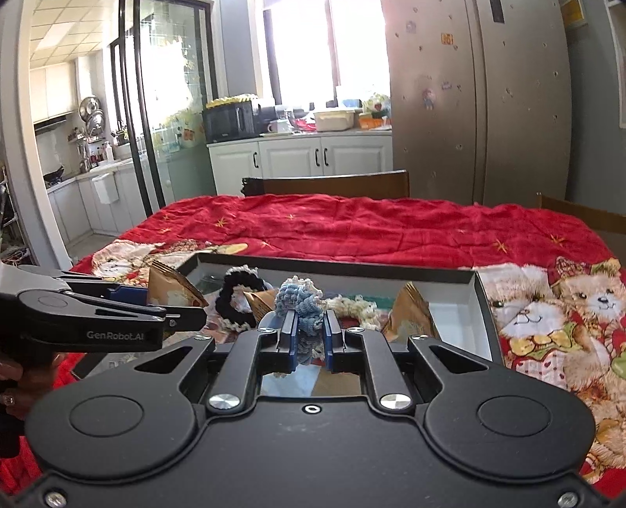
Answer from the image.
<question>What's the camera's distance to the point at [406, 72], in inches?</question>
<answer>About 42.1 in.</answer>
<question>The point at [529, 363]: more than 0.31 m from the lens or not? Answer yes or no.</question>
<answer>no</answer>
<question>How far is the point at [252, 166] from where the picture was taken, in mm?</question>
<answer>Maybe 1962 mm.</answer>
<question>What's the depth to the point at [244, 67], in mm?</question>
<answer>It's 2017 mm away.</answer>
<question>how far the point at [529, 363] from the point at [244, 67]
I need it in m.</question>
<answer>That's roughly 2.516 m.</answer>
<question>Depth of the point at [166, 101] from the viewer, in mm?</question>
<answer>I'd estimate 1735 mm.</answer>
